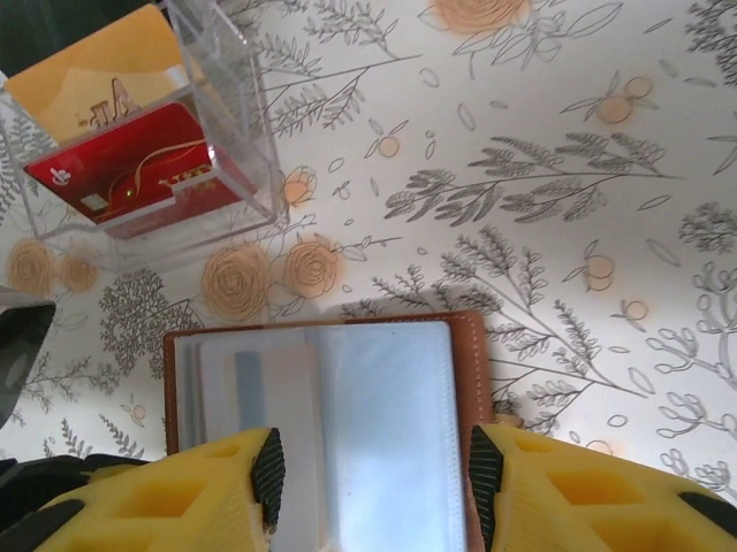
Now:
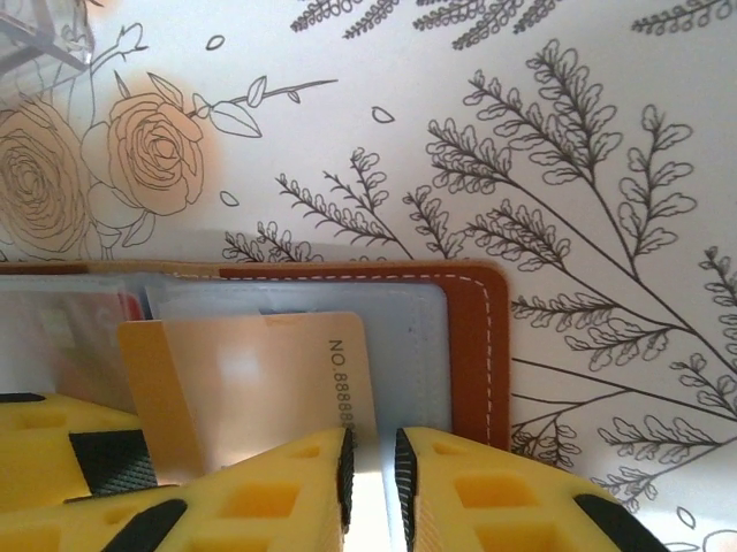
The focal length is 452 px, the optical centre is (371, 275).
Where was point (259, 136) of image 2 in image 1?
[365, 260]
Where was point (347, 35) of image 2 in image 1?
[407, 221]
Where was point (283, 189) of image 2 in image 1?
[375, 283]
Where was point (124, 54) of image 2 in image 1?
[303, 226]
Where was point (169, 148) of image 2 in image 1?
[319, 266]
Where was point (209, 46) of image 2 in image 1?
[345, 223]
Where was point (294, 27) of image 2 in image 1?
[385, 217]
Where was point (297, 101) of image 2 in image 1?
[384, 246]
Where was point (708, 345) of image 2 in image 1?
[565, 342]
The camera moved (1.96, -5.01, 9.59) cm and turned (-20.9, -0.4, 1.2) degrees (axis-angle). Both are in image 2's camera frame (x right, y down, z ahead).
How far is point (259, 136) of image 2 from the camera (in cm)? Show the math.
Match in image 1: (365, 260)
Lens distortion: small
Corrected for the turn = (365, 260) rotated by (20.9, 0.4, -1.2) degrees = (366, 85)
Shift in x = 366 − 259 = 107 px
Pixels from centre = 366 − 371 = -5 px
Depth = (focal length × move right − pixels from centre × move ahead) / shift = (452 × 1.96 − (-5) × 9.59) / 107 = (885.92 − (-47.95)) / 107 = 933.87 / 107 = 8.7 cm
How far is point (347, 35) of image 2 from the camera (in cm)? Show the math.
Match in image 1: (407, 221)
Lens distortion: small
Corrected for the turn = (407, 221) rotated by (20.9, 0.4, -1.2) degrees = (412, 37)
Shift in x = 412 − 347 = 65 px
Pixels from centre = 412 − 371 = 41 px
Depth = (focal length × move right − pixels from centre × move ahead) / shift = (452 × 1.96 − 41 × 9.59) / 65 = (885.92 − 393.19) / 65 = 492.73 / 65 = 7.6 cm
